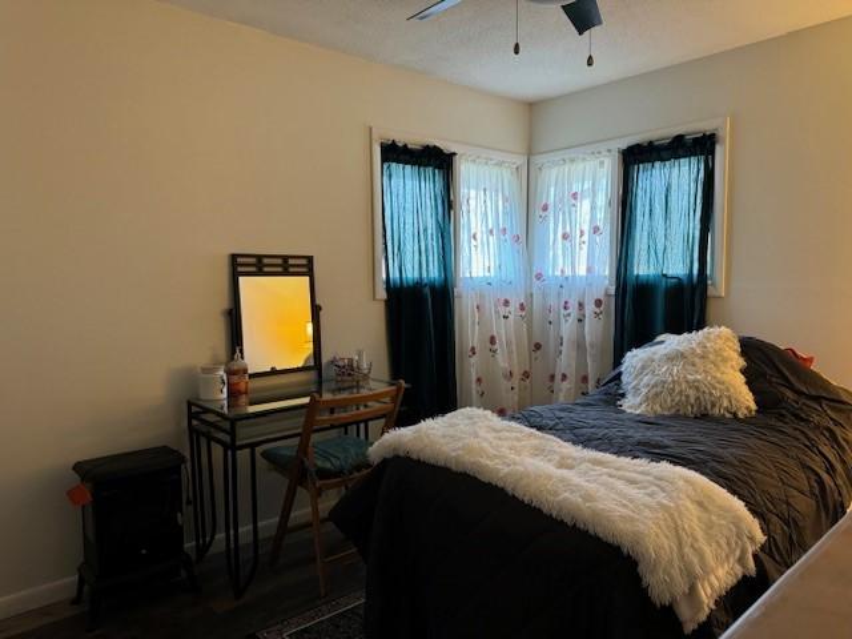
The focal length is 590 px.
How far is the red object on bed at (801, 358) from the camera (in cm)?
295.1
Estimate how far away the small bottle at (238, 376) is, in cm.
276.0
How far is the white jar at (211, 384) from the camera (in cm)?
271.9
